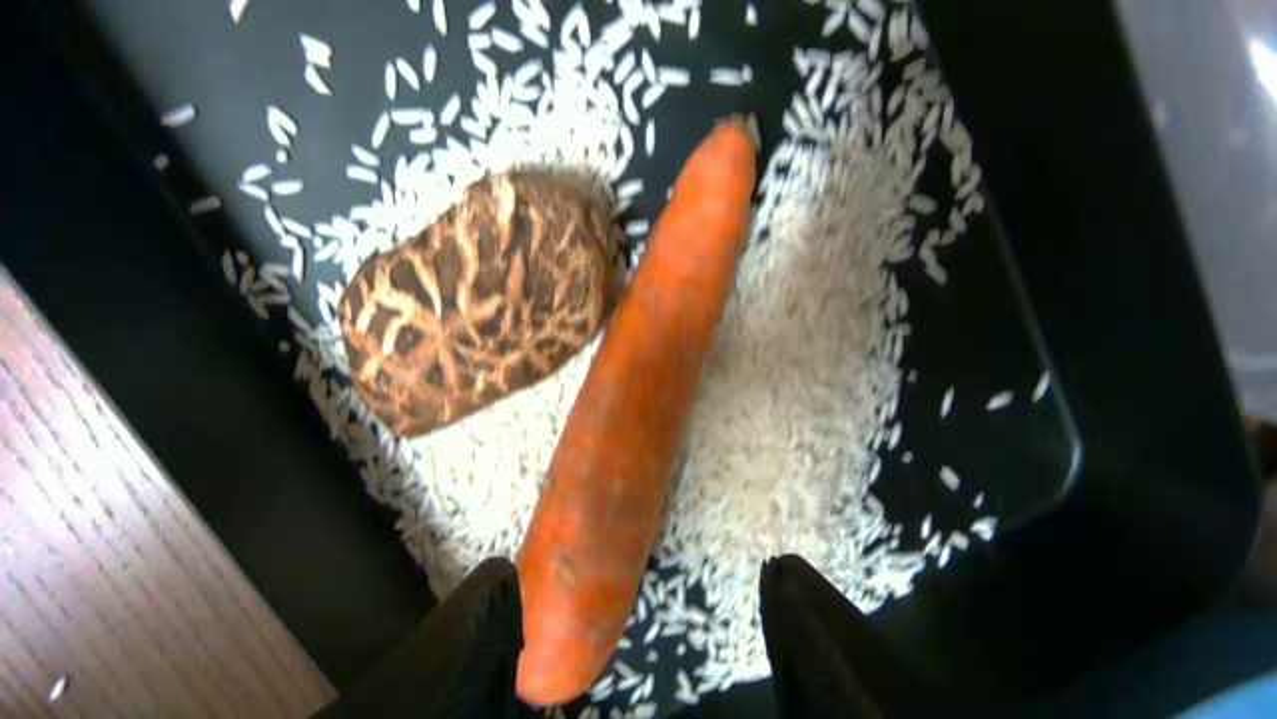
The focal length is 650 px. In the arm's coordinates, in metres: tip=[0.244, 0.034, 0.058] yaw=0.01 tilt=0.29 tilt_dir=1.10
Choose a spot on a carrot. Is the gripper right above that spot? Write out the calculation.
Carrot: pixel (601, 506)
Going straight down, the gripper lands at: (610, 482)
Gap right in the image: about -0.002 m
Gap up in the image: about -0.006 m
Image right, in the arm's axes = (cos(yaw), sin(yaw)) = (cos(0.01), sin(0.01)) = (1.000, 0.010)
Image up, in the arm's axes = (-sin(yaw), cos(yaw)) = (-0.010, 1.000)
Move = gap right * image right + gap up * image up = -0.002 * (1.000, 0.010) + (-0.006) * (-0.010, 1.000) = (-0.002, -0.006) m
Goal = tip + move = (0.244, 0.034) + (-0.002, -0.006) = (0.242, 0.028) m
Length of the move = sqrt((-0.002)^2 + (-0.006)^2) = 0.006 m
Lined up (within 0.02 m)? 0.006 < 0.02, so yes
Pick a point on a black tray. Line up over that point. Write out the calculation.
Black tray: pixel (1120, 480)
Going straight down, the gripper lands at: (610, 482)
Gap right in the image: about 0.134 m
Gap up in the image: about -0.011 m
Image right, in the arm's axes = (cos(yaw), sin(yaw)) = (cos(0.01), sin(0.01)) = (1.000, 0.010)
Image up, in the arm's axes = (-sin(yaw), cos(yaw)) = (-0.010, 1.000)
Move = gap right * image right + gap up * image up = 0.134 * (1.000, 0.010) + (-0.011) * (-0.010, 1.000) = (0.134, -0.010) m
Goal = tip + move = (0.244, 0.034) + (0.134, -0.010) = (0.378, 0.024) m
Length of the move = sqrt(0.134^2 + (-0.010)^2) = 0.134 m
Lined up already (within 0.02 m)? 0.134 >= 0.02, so no
